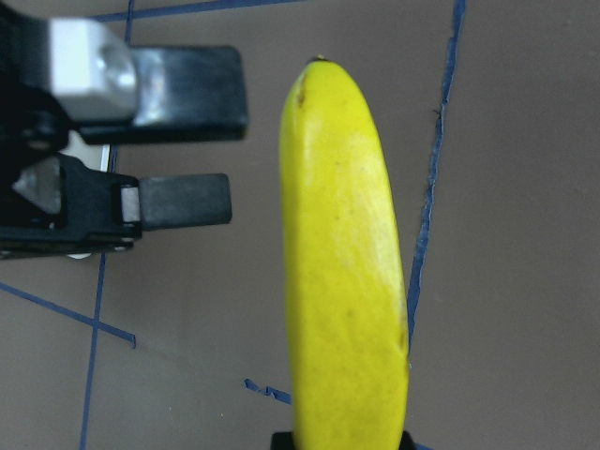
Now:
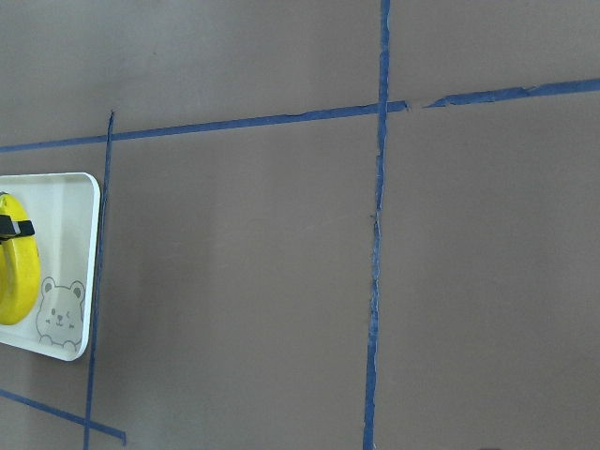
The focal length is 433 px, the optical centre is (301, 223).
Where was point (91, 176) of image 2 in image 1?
hidden
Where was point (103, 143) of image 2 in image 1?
[124, 22]
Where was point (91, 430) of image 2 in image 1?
[99, 331]
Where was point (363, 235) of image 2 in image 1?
[421, 133]
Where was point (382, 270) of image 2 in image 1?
[440, 174]
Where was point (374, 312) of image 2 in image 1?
[426, 221]
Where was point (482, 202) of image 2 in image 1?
[576, 97]
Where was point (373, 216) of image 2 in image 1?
[437, 110]
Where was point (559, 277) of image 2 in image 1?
out of view
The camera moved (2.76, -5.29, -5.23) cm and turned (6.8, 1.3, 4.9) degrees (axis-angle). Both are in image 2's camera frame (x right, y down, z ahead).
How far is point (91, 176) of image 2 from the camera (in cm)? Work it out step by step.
Match in image 1: hidden, so can't triangulate
Depth by eye ≈ 61.5 cm
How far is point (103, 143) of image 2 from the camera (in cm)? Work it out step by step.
Match in image 1: (124, 22)
Lens distortion: small
Corrected for the turn = (124, 22) rotated by (-6.8, -1.3, -4.9) degrees = (107, 95)
Shift in y = 95 - 143 = -48 px
Pixels from centre = 95 - 223 = -128 px
Depth = (focal length · move down - pixels from centre · move ahead) / shift = (433 · (-5.29) - (-128) · (-5.23)) / (-48) = (-2290.57 - 669.44) / (-48) = -2960.01 / (-48) = 61.7 cm
